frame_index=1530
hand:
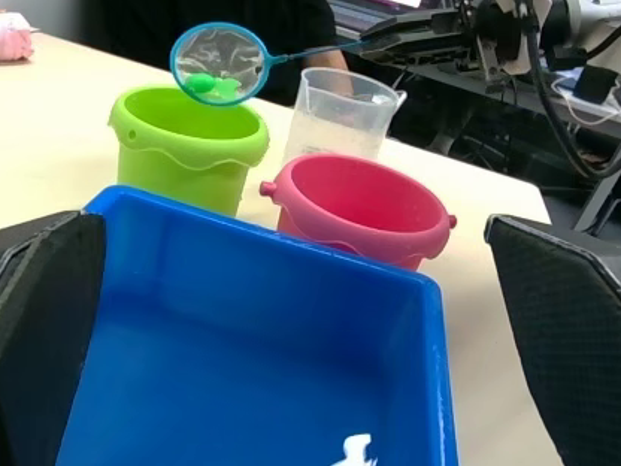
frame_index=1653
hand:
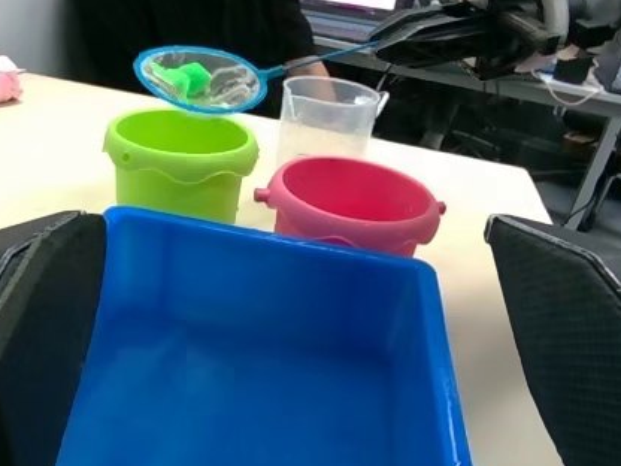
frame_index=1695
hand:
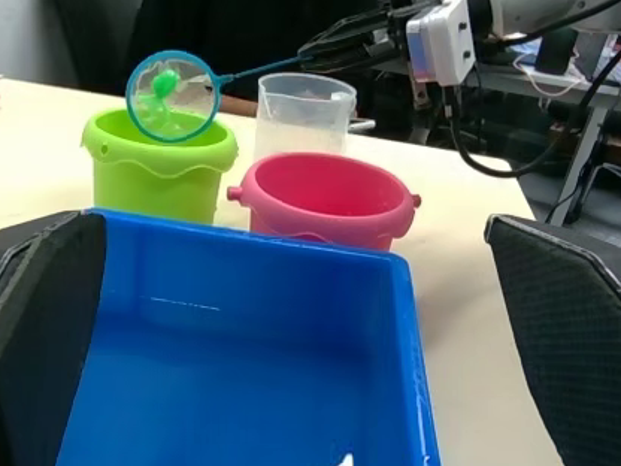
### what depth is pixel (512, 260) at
94 millimeters.

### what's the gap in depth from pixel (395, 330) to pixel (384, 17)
116 millimeters.

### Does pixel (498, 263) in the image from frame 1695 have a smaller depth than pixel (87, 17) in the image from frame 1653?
Yep.

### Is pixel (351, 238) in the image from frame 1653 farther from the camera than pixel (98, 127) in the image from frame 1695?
Nope.

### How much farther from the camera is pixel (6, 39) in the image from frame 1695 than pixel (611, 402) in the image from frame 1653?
774 millimeters.

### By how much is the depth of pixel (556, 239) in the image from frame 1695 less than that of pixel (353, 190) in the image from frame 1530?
319 millimeters.

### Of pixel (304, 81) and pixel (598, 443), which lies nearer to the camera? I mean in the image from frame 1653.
Pixel (598, 443).

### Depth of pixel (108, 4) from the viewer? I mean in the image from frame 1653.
873 millimeters.

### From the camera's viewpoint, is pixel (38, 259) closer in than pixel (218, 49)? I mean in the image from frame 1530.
Yep.

